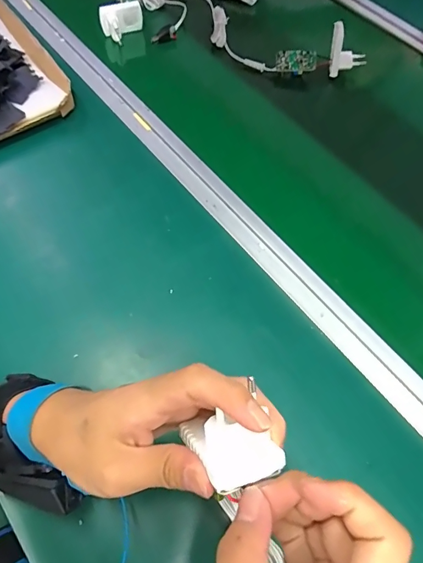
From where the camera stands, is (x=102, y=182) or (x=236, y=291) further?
(x=102, y=182)

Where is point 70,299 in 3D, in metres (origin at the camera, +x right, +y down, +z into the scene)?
(-0.139, 0.018, 0.394)

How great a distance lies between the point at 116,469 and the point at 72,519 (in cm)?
14.6

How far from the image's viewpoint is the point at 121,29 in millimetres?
601

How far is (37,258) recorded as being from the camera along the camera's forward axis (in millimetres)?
409

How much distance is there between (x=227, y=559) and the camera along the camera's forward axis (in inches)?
6.37

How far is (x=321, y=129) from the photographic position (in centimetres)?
63.8

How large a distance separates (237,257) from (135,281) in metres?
0.106

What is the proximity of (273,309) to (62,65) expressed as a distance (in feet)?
1.363

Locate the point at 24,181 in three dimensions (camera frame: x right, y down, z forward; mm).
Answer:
(-211, -114, 452)

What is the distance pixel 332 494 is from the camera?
16.4cm

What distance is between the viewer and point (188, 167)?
1.544ft

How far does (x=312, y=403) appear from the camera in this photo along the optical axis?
361 millimetres

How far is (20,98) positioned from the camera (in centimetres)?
50.1

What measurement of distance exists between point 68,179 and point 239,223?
0.655ft

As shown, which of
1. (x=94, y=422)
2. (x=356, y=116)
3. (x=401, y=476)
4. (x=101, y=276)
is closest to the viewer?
(x=94, y=422)

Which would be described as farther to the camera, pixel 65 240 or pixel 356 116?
pixel 356 116

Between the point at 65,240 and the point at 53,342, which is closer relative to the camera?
the point at 53,342

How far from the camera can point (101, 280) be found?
40.1 cm

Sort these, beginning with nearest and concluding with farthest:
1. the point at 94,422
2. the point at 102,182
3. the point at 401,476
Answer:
the point at 94,422
the point at 401,476
the point at 102,182

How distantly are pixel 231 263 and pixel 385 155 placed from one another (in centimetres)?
46.6

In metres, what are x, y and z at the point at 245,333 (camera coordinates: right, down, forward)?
(0.034, 0.051, 0.392)

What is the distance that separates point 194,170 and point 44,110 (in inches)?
8.06
